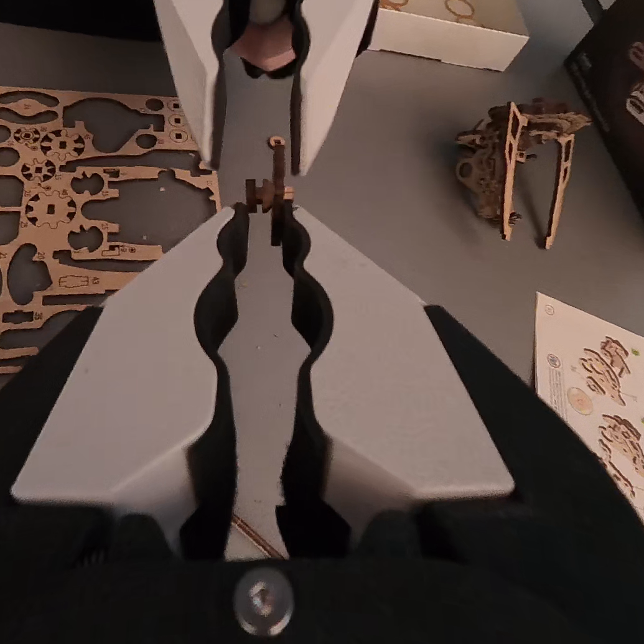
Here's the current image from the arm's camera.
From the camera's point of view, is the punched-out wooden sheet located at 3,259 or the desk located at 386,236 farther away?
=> the desk
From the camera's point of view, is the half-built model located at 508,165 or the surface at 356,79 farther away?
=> the surface at 356,79
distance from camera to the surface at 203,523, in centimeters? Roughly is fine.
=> about 21 centimeters
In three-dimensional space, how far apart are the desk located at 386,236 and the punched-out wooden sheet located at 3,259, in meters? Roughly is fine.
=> about 0.20 meters
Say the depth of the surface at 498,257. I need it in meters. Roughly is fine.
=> about 0.32 meters
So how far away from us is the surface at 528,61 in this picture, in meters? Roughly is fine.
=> about 0.42 meters
